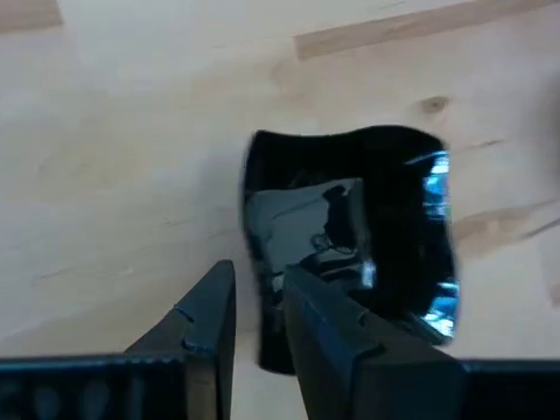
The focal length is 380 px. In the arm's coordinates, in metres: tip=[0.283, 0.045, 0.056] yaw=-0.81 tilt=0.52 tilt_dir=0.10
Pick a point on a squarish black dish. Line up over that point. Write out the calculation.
Squarish black dish: pixel (355, 233)
Where the gripper would land: (211, 264)
Error right in the picture ≈ 0.063 m
Error up in the picture ≈ 0.013 m
Picture right, in the arm's axes = (cos(yaw), sin(yaw)) = (cos(-0.81), sin(-0.81)) = (0.689, -0.724)
Picture up, in the arm's axes = (-sin(yaw), cos(yaw)) = (0.724, 0.689)
Move = error right × picture right + error up × picture up = 0.063 × (0.689, -0.724) + 0.013 × (0.724, 0.689) = (0.053, -0.037) m
New position = tip + move = (0.283, 0.045) + (0.053, -0.037) = (0.336, 0.008) m
Distance to move = √(0.053² + (-0.037)²) = 0.065 m
Lined up already (within 0.02 m)? 0.065 ≥ 0.02, so no
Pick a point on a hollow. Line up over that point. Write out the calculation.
Hollow: pixel (396, 222)
Where the gripper would land: (211, 264)
Error right in the picture ≈ 0.075 m
Error up in the picture ≈ 0.018 m
Picture right, in the arm's axes = (cos(yaw), sin(yaw)) = (cos(-0.81), sin(-0.81)) = (0.689, -0.724)
Picture up, in the arm's axes = (-sin(yaw), cos(yaw)) = (0.724, 0.689)
Move = error right × picture right + error up × picture up = 0.075 × (0.689, -0.724) + 0.018 × (0.724, 0.689) = (0.065, -0.042) m
New position = tip + move = (0.283, 0.045) + (0.065, -0.042) = (0.348, 0.003) m
Distance to move = √(0.065² + (-0.042)²) = 0.077 m
Lined up already (within 0.02 m)? 0.077 ≥ 0.02, so no
